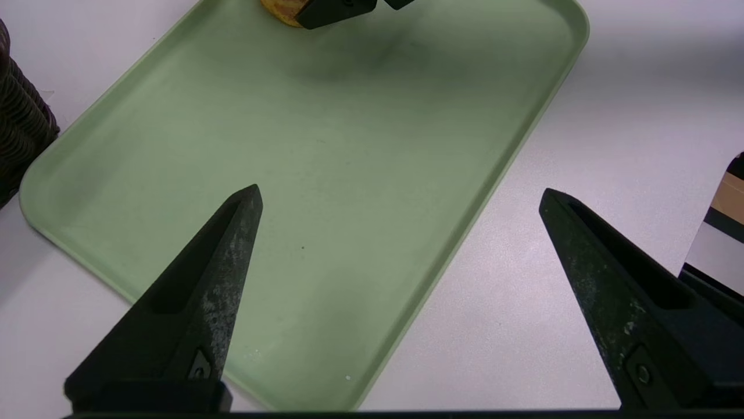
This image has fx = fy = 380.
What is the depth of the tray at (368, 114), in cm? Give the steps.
Real span ≈ 26.9 cm
Edges: (160, 40), (465, 232)
Apparent span = sqrt((465 - 160)^2 + (232 - 40)^2) = 360 px
Distance = focal length * real span / apparent span = 380 * 26.9 / 360 = 28.4 cm
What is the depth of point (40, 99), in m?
0.249
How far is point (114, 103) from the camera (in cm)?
27.3
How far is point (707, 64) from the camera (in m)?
0.307
